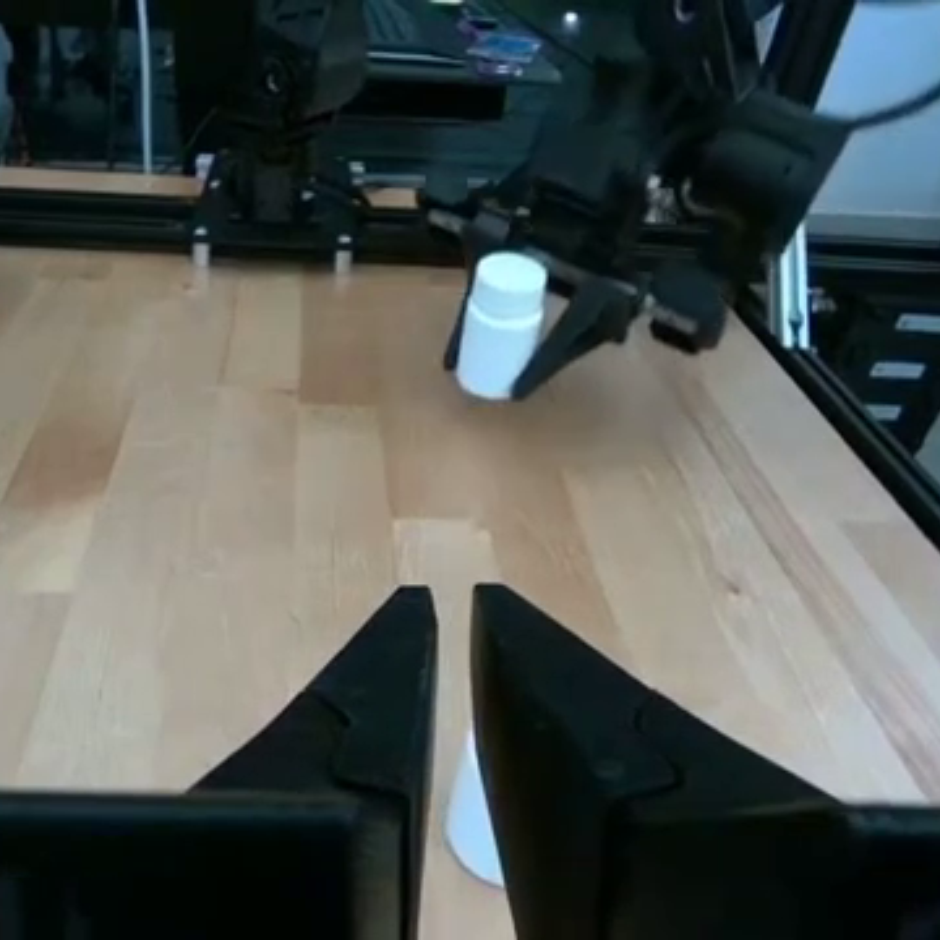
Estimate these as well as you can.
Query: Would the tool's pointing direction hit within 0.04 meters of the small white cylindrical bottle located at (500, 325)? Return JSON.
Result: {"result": false}
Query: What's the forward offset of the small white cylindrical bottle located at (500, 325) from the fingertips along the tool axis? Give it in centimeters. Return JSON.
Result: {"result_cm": 33.1}
